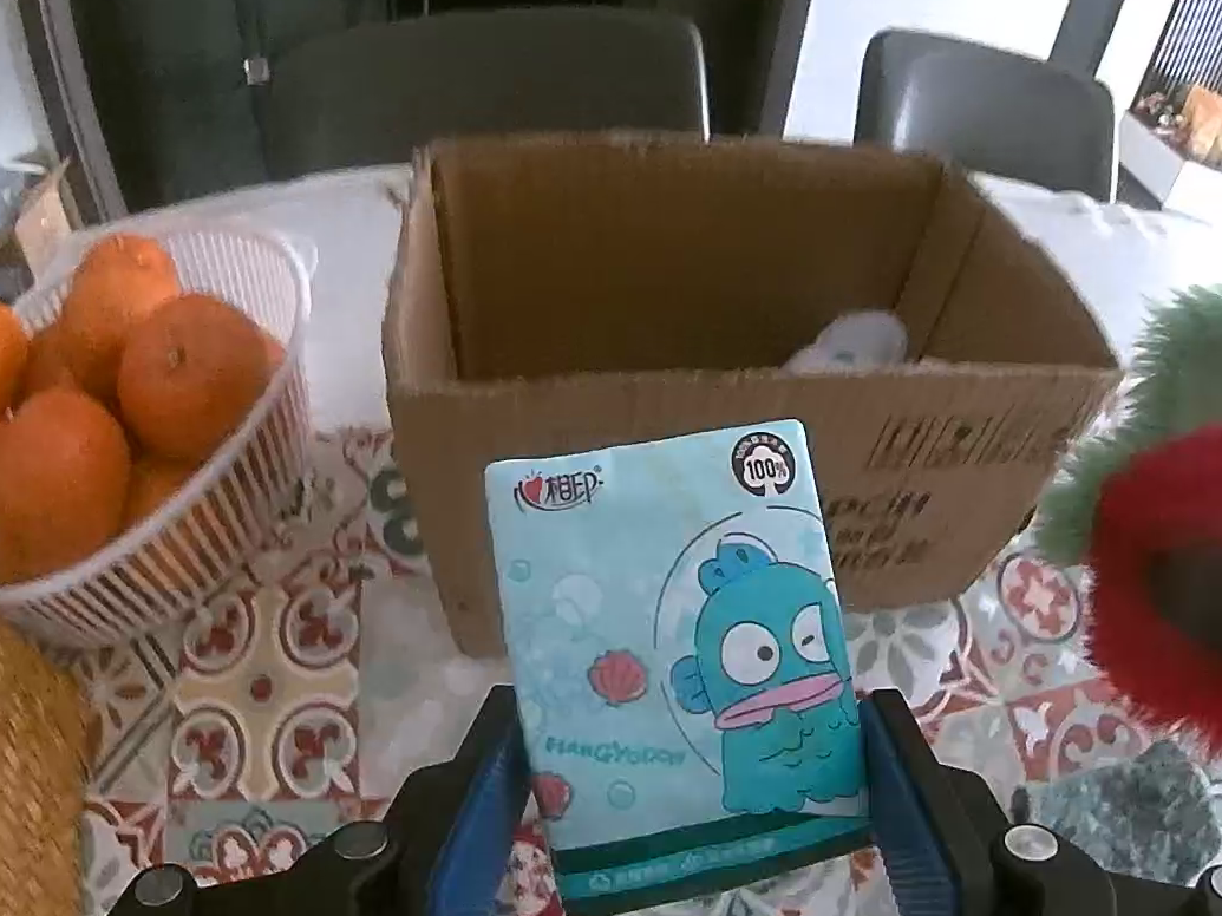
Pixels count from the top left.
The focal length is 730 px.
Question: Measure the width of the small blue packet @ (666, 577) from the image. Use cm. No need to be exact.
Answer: 5

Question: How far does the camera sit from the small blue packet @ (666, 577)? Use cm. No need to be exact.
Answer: 11

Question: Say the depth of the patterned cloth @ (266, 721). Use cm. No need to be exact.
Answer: 26

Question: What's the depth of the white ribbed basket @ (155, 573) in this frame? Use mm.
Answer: 240

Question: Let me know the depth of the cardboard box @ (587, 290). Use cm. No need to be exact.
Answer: 31

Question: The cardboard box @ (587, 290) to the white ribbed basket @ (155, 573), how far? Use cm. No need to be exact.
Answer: 23

